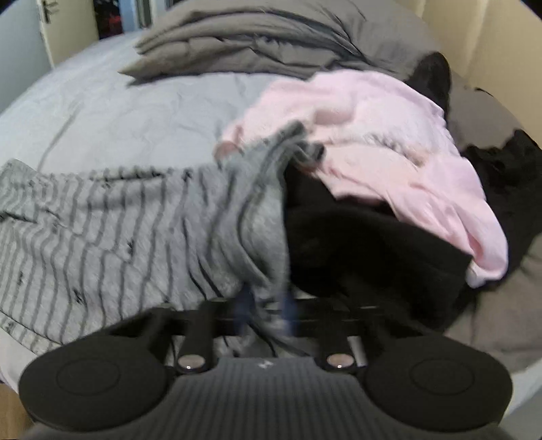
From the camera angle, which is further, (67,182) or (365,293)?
(67,182)

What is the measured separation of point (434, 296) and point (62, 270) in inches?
14.04

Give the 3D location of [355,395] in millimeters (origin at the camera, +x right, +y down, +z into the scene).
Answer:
(19, 36, 43)

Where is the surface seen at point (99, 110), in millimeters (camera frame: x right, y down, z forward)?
(-386, -269, 441)

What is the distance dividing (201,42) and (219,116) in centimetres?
27.2

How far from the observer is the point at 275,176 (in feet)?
0.53

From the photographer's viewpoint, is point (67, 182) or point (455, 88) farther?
point (455, 88)

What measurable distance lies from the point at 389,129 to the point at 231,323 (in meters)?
0.27

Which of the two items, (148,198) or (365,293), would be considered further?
(148,198)

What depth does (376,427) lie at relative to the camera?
34mm

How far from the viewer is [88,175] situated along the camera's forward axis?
30.0cm

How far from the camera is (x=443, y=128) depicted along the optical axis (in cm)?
30.8

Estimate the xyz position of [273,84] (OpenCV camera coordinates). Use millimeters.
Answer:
(8, -207, 327)

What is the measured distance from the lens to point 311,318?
0.08m

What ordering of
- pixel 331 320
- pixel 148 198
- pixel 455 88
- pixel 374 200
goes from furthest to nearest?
pixel 455 88, pixel 148 198, pixel 374 200, pixel 331 320

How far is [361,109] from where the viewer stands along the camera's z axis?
29.8 cm

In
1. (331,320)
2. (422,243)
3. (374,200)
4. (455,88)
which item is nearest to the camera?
(331,320)

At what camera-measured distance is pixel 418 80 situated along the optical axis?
0.34 meters

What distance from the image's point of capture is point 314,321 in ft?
0.27

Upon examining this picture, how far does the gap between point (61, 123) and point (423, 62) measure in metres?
0.79

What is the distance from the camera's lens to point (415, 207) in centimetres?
17.2

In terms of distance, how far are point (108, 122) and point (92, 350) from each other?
0.52 meters

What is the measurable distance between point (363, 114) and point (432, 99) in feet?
0.60
